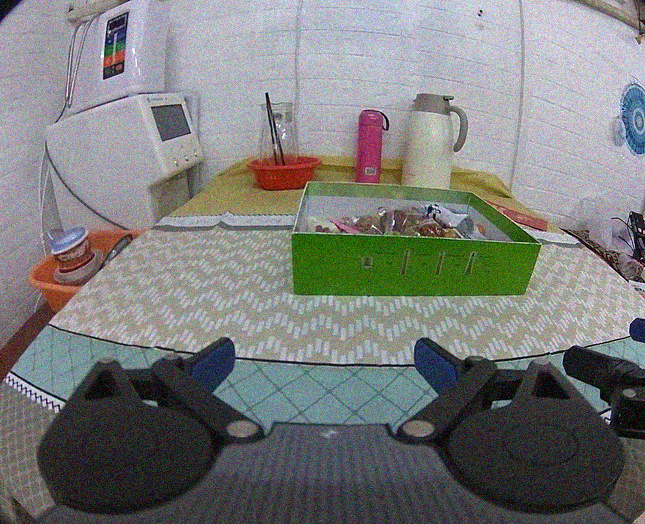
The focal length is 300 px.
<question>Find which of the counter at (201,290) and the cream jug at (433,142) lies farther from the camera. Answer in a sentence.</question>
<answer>Of the counter at (201,290) and the cream jug at (433,142), the more remote from the camera is the cream jug.</answer>
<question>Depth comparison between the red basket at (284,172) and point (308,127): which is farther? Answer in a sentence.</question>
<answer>Of the red basket at (284,172) and point (308,127), the camera is farther from point (308,127).</answer>
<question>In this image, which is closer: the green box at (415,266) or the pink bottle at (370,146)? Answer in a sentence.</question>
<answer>Looking at the green box at (415,266) and the pink bottle at (370,146), the camera sits closer to the green box.</answer>
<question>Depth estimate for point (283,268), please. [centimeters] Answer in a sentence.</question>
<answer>From where the picture was taken, point (283,268) is about 35.3 cm away.</answer>
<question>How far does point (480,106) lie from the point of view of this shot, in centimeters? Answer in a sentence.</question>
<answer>The scene depth at point (480,106) is 69.4 cm.</answer>
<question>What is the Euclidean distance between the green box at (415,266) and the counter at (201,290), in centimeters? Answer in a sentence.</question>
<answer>As the crow flies, the green box at (415,266) to the counter at (201,290) is 22.8 cm.</answer>
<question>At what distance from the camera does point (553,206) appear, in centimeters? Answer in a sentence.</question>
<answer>From where the picture was taken, point (553,206) is about 81.8 cm away.</answer>
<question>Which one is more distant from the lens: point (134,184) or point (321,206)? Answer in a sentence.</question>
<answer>Between point (134,184) and point (321,206), the more distant from the lens is point (134,184).</answer>
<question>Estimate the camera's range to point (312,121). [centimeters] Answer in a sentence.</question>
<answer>Point (312,121) sits 74.2 cm from the camera.</answer>
